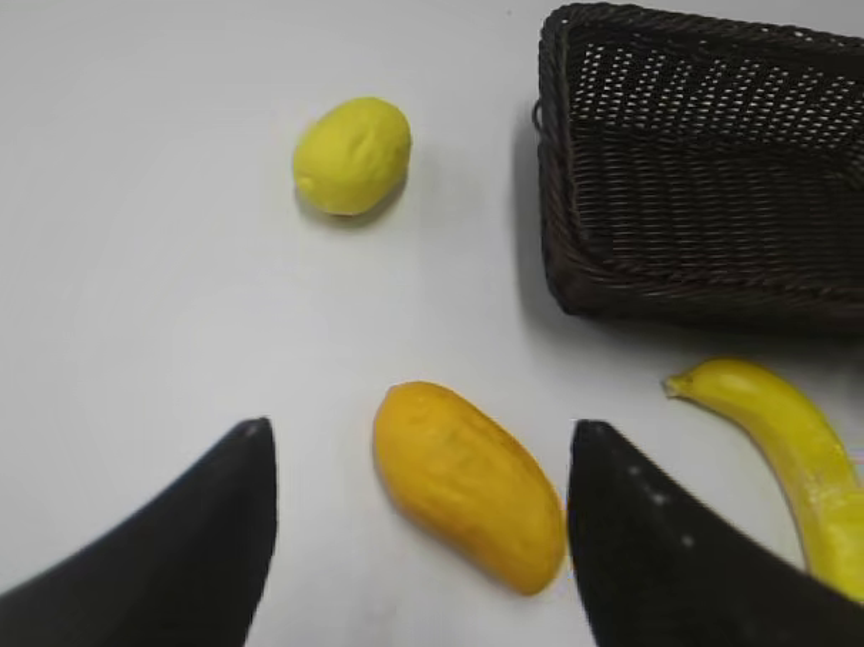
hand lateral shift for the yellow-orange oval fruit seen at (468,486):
0.024 m to the right
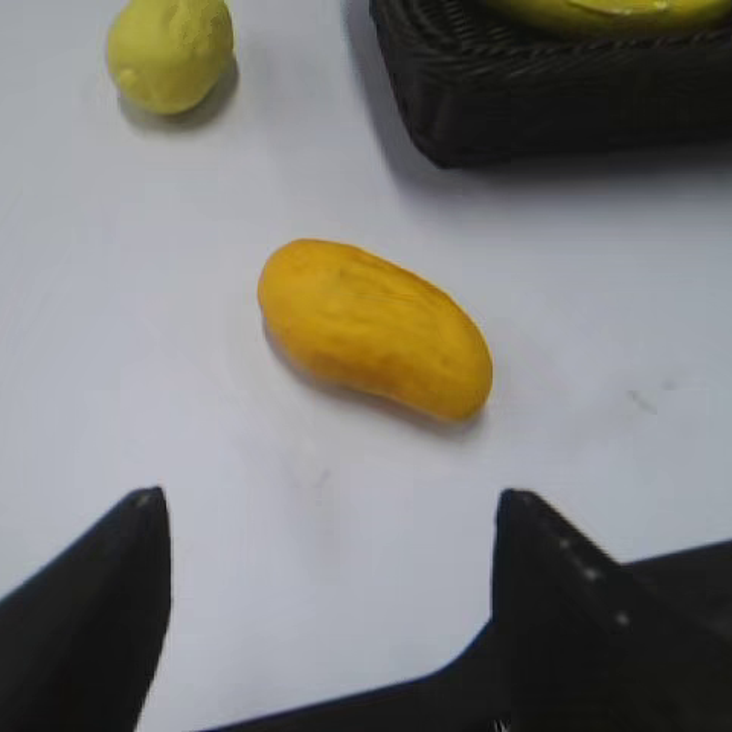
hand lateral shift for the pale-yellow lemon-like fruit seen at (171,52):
0.082 m to the left
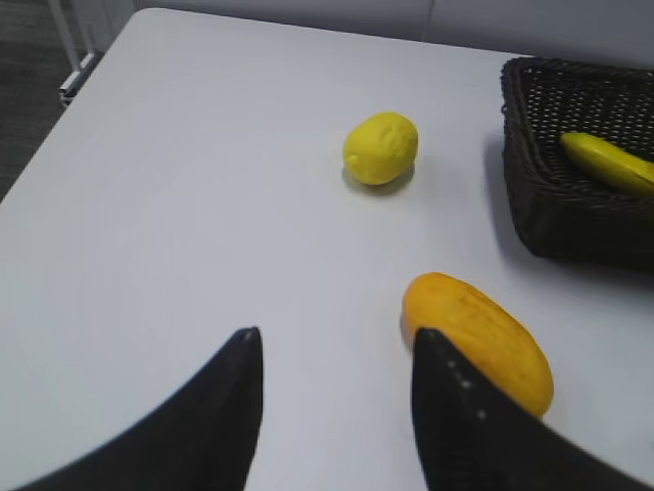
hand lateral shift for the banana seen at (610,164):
0.253 m to the right
